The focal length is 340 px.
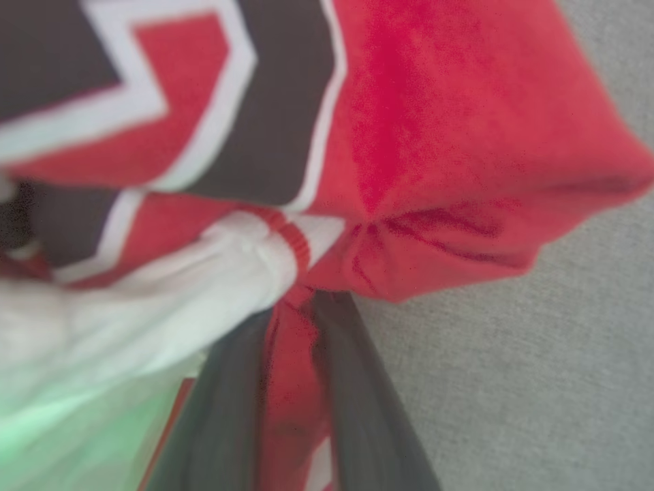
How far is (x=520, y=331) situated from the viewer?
0.108 m

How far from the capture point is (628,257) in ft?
0.368

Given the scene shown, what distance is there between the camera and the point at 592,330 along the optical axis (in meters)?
0.111

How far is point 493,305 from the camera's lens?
10.6 centimetres

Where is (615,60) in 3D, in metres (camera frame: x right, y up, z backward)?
(0.097, 0.062, -0.110)

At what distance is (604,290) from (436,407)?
0.067 metres

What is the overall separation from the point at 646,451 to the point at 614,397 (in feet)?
0.087

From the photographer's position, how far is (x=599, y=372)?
11.3 cm

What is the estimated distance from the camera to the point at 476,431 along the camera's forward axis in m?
0.108

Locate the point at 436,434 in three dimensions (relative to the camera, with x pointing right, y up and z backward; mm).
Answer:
(34, -59, -106)

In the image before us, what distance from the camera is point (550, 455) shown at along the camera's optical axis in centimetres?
11.2

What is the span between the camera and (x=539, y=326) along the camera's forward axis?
0.357 ft

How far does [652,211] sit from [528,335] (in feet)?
0.201

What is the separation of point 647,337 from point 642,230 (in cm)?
3.6

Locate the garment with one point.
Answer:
(450,137)
